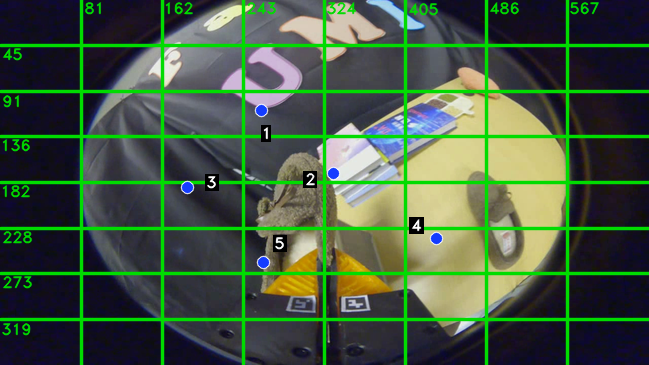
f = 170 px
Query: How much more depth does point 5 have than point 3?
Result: Point 5 is farther by 12.3 cm.
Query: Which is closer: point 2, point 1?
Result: Looks like point 2.
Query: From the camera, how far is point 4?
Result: 29.2 cm.
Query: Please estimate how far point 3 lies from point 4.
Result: About 89.6 cm, straight-line.
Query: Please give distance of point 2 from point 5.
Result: My estimate is 57.7 cm.
